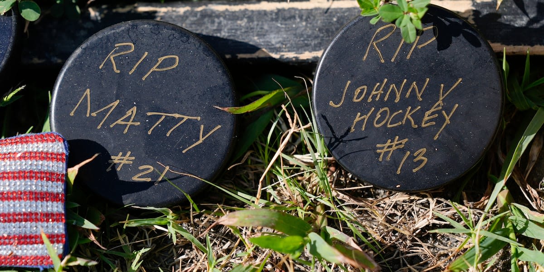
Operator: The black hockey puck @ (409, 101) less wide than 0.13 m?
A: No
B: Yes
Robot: B: Yes
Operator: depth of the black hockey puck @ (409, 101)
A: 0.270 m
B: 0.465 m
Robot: A: 0.270 m
